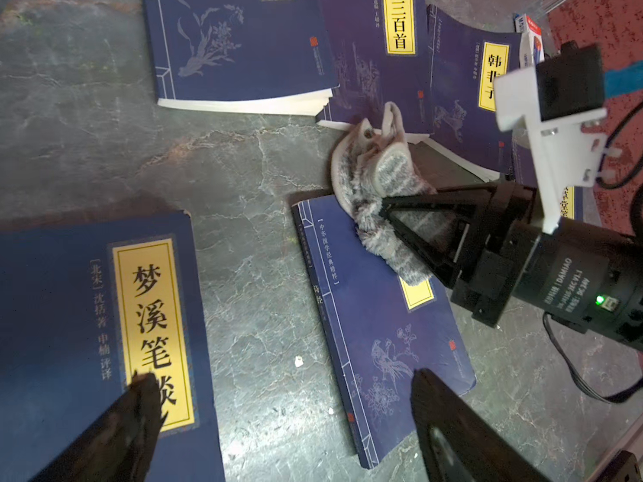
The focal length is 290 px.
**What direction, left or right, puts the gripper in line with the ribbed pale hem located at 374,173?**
right

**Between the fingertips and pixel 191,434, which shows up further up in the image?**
the fingertips

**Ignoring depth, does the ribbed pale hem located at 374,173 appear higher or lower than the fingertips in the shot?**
higher

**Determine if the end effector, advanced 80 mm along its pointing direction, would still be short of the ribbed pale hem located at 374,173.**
yes

